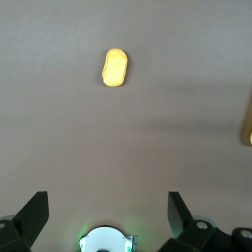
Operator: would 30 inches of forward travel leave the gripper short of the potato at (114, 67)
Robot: nope
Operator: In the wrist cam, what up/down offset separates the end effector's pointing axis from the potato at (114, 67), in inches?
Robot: up 7.1
